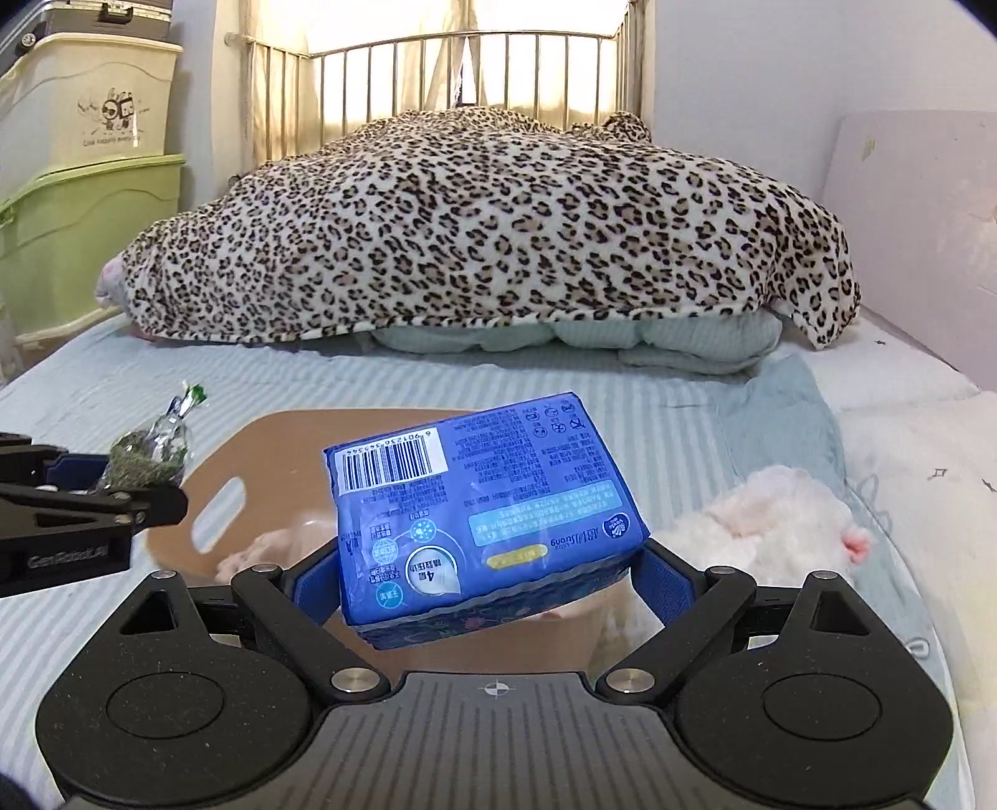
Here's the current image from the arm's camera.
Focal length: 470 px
What depth would a depth sensor at the camera report for the blanket located at (499, 225)? Tell me briefly.
Answer:
Maybe 60.7 centimetres.
Could you tell me the width of the pack located at (480, 505)? Tell me briefly.
Answer:
8.0 centimetres wide.
between the bin located at (250, 462) and the bag located at (150, 452) which is further from camera
Tell me briefly.
Answer:
Farther: the bin
